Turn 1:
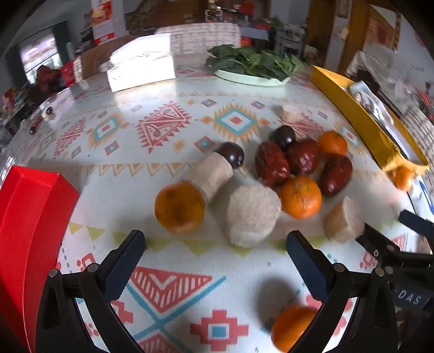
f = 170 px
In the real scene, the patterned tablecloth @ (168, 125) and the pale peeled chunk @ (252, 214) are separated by 152 millimeters, point to point.
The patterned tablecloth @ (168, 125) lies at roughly 187 millimeters from the camera.
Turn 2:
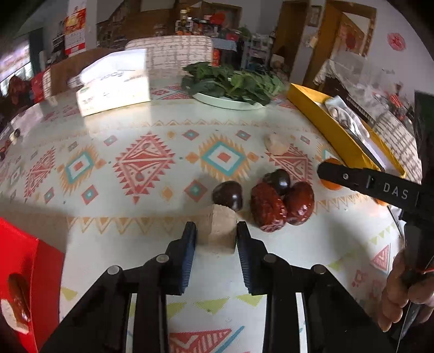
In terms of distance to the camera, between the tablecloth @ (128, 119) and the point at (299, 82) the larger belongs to the point at (299, 82).
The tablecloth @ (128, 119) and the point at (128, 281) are 238 millimeters apart.
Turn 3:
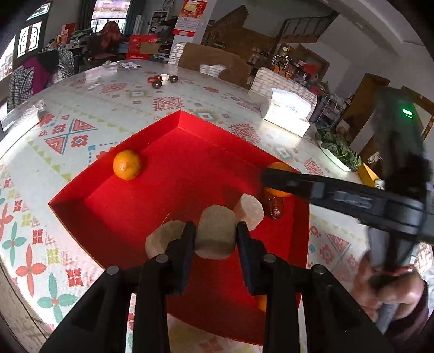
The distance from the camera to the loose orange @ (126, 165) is 153 millimeters.
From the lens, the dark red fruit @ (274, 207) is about 187 millimeters away.
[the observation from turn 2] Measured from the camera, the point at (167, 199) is 145 millimeters away.
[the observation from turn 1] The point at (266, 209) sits 93 millimeters from the camera.
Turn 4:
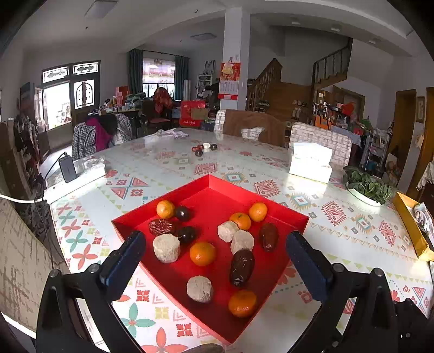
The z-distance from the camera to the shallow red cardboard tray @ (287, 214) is 276 millimeters.
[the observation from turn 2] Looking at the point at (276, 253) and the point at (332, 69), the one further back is the point at (332, 69).
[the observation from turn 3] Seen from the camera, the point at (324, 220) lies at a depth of 236 millimeters.
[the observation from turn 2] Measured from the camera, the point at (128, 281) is 60 millimeters away.
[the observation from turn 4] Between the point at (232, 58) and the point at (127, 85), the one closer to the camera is the point at (232, 58).
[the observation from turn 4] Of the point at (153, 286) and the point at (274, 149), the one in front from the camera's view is the point at (153, 286).
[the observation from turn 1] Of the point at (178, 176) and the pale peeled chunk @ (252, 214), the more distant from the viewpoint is the point at (178, 176).
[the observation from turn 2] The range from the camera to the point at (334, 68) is 994 millimeters.
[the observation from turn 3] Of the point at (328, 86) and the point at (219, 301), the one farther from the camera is the point at (328, 86).
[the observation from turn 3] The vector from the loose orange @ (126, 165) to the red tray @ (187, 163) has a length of 85 millimeters.
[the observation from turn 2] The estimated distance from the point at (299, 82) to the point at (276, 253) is 3032 millimeters.
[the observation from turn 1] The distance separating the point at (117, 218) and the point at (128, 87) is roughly 284 millimeters.
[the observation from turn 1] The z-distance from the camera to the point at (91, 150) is 168 millimeters.
